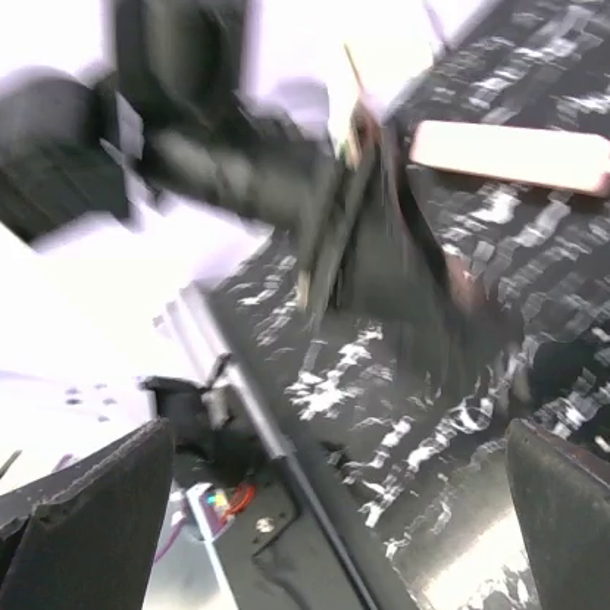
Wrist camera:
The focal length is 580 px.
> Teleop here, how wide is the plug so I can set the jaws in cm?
5.1cm.
